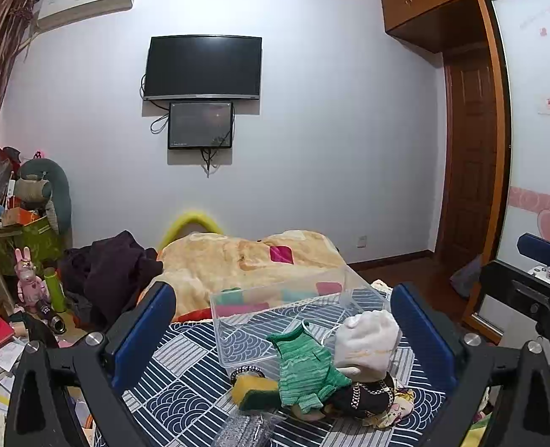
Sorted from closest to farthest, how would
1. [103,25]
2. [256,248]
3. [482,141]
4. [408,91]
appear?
1. [256,248]
2. [103,25]
3. [482,141]
4. [408,91]

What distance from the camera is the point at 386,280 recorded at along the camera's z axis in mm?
1911

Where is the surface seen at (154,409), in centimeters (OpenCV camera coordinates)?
(-16.4, 25.2, 25.5)

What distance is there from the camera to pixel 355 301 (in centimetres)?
45.5

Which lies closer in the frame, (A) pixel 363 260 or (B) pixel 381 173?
(B) pixel 381 173

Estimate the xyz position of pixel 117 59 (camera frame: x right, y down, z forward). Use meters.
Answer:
(-1.042, -1.044, 1.205)

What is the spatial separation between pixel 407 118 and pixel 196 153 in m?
1.698

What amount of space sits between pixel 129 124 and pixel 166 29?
2.242ft

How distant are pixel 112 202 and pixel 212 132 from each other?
80.3 cm

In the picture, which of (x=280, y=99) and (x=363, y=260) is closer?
(x=280, y=99)

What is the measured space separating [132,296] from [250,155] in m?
1.175

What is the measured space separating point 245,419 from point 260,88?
162.0 centimetres

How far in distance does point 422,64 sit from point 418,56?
85 mm

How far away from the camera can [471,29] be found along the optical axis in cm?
111.3

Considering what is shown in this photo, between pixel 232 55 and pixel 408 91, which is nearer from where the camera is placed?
pixel 232 55

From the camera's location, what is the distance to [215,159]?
61.67 inches

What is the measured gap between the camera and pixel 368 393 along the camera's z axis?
23.7cm

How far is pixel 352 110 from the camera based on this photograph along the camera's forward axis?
1.714 metres

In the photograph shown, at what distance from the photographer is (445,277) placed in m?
1.827

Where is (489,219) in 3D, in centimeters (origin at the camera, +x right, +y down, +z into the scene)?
(171.2, -1.0, 155.6)

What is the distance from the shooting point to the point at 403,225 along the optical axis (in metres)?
2.112

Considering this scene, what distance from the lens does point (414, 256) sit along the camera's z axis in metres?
2.235

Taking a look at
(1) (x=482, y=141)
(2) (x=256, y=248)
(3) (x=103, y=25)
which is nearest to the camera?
(2) (x=256, y=248)
